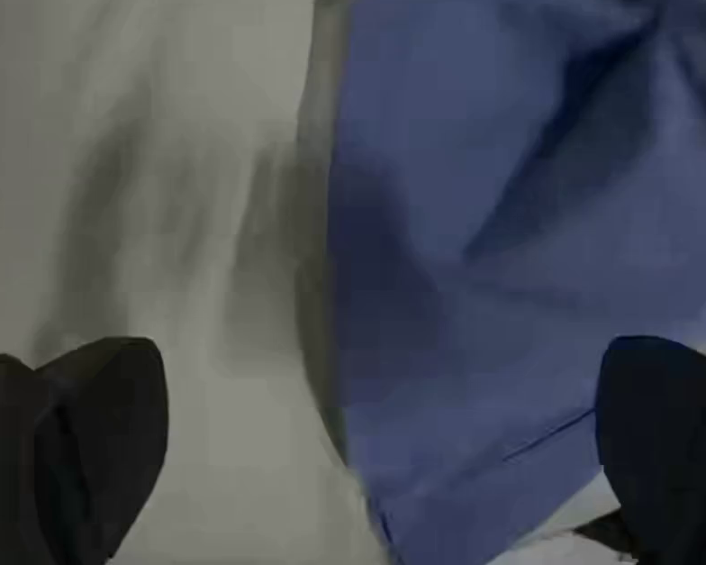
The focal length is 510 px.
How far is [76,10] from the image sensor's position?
0.116m

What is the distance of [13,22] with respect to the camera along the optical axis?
0.111 m

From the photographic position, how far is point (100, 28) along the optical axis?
119 mm

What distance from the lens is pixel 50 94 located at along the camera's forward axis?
0.390 ft

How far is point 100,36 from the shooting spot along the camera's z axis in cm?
12.0
